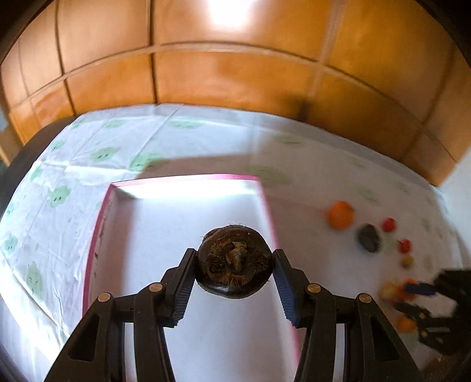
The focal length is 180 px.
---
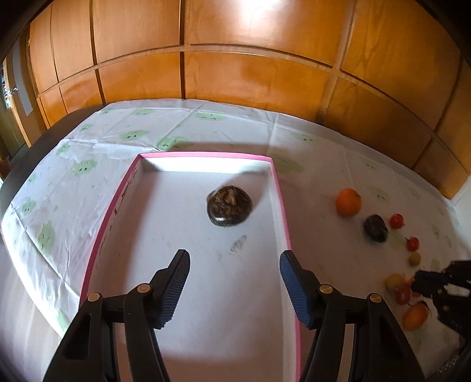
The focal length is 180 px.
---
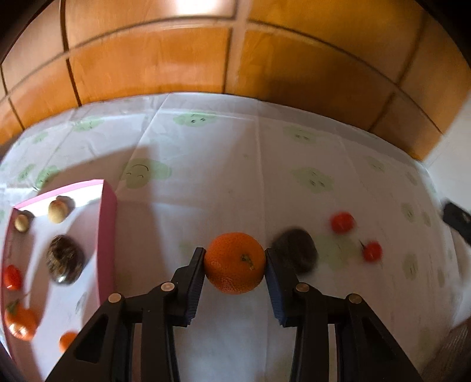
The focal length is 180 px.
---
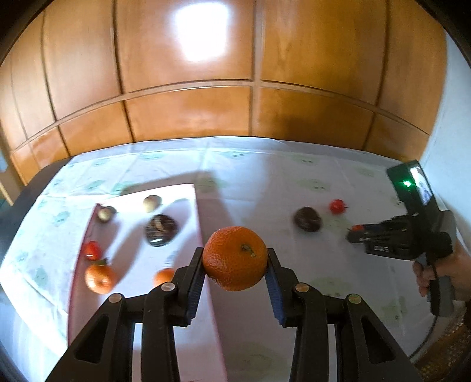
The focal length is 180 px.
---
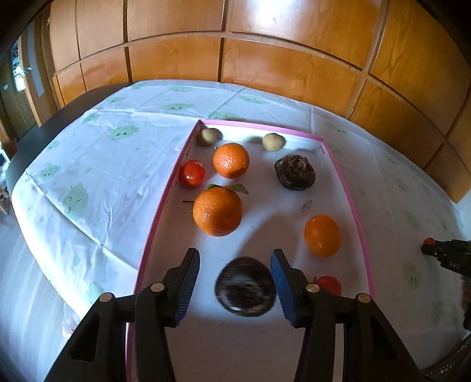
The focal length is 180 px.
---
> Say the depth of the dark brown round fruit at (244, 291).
11.0 centimeters
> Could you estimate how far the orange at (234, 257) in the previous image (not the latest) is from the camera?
9.0 centimeters
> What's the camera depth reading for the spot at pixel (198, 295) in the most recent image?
12.8 centimeters
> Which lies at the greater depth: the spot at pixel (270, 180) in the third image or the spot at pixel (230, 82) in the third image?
the spot at pixel (230, 82) in the third image
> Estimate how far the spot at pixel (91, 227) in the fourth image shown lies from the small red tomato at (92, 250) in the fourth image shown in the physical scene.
5.0 centimeters
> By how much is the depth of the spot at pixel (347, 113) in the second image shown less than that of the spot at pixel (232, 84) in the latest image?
6.5 centimeters
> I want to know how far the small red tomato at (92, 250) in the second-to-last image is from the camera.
19.4 centimeters
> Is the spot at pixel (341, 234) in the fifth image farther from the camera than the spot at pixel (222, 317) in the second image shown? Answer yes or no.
yes
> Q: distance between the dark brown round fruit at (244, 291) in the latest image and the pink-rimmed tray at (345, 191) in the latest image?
15.3 centimeters
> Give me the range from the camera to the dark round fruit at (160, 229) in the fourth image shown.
22.0 centimeters
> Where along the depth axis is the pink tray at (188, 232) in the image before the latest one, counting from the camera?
24.7 centimeters
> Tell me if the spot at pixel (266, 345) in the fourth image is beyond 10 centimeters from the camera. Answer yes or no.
yes
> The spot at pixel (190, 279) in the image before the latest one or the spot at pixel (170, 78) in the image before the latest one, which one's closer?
the spot at pixel (190, 279) in the image before the latest one
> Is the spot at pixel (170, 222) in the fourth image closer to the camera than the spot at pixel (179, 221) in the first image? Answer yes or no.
no
